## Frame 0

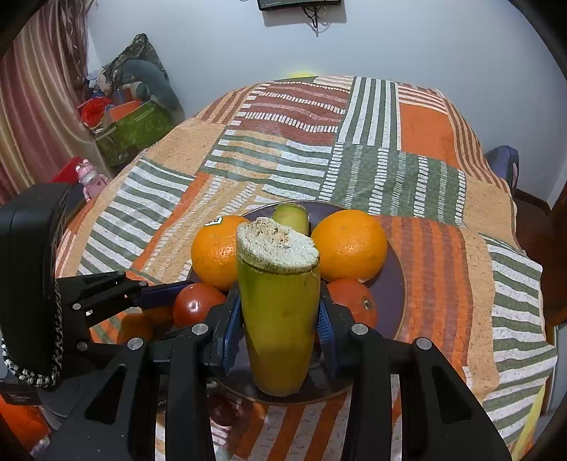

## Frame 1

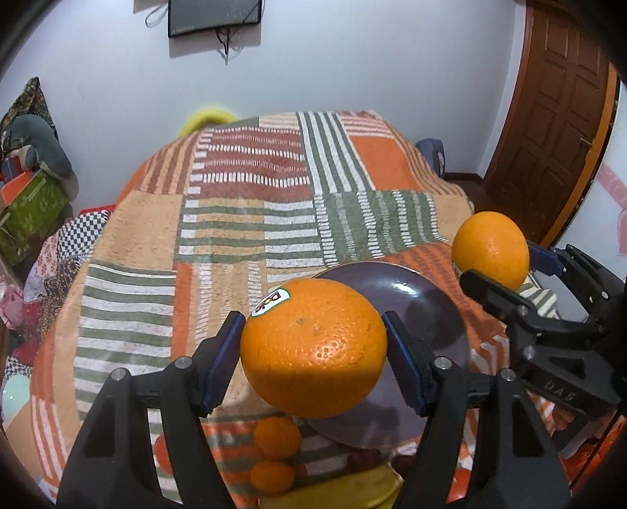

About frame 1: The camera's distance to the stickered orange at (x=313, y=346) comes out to 0.084 m.
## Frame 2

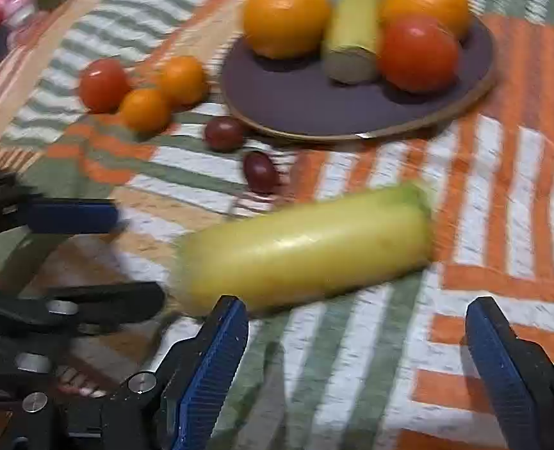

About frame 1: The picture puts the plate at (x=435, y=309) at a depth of 0.234 m.
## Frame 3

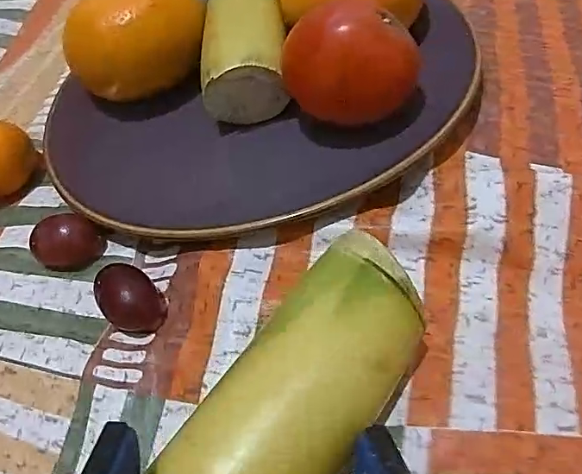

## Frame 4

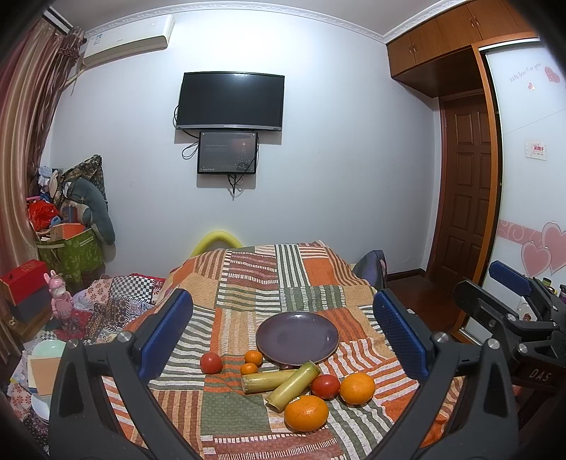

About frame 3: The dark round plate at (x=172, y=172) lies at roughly 0.208 m from the camera.
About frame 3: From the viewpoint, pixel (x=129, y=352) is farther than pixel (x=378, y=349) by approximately 0.036 m.
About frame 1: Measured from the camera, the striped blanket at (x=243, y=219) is 0.329 m away.
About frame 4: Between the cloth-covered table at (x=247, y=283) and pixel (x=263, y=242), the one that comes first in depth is the cloth-covered table at (x=247, y=283).
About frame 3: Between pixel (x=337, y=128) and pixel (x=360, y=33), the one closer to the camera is pixel (x=360, y=33).
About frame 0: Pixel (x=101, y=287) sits 0.126 m from the camera.
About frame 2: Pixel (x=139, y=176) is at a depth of 0.235 m.
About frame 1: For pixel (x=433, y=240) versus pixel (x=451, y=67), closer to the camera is pixel (x=433, y=240).
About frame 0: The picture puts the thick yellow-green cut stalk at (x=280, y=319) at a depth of 0.085 m.
